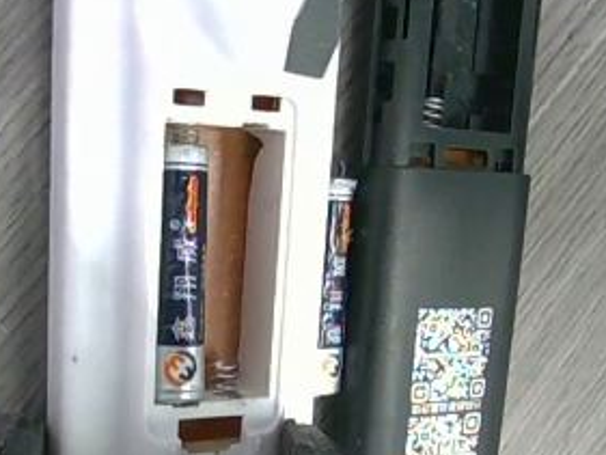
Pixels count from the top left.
**Question:** Tell me the distance between the spot at pixel [354, 210] and the spot at pixel [39, 354].
a. 3.5 cm
b. 1.8 cm
c. 12.3 cm
d. 6.5 cm
**Answer:** d

**Question:** For the spot at pixel [354, 210] and the spot at pixel [26, 126], whose distance to the camera is larger?
a. the spot at pixel [26, 126]
b. the spot at pixel [354, 210]
**Answer:** b

**Question:** Quick one: depth of the spot at pixel [449, 290]?
a. 17.2 cm
b. 82.1 cm
c. 37.5 cm
**Answer:** a

